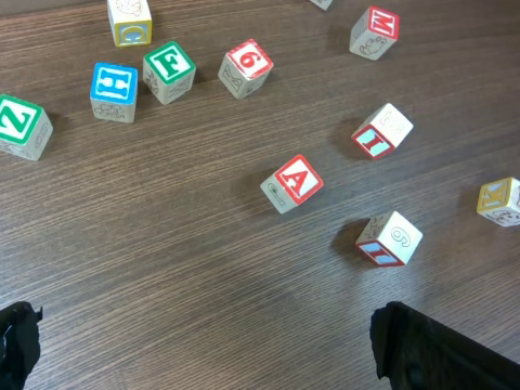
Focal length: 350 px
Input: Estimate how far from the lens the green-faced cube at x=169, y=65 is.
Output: roughly 10.2 in
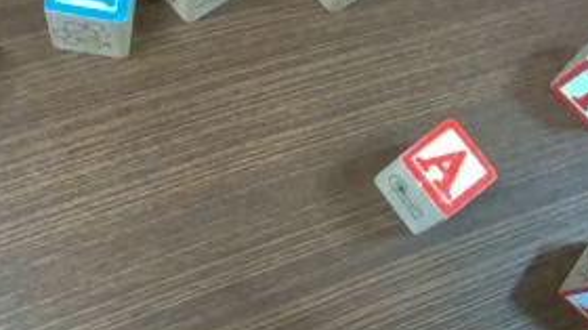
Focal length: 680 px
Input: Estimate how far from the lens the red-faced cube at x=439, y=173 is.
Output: roughly 10.0 in
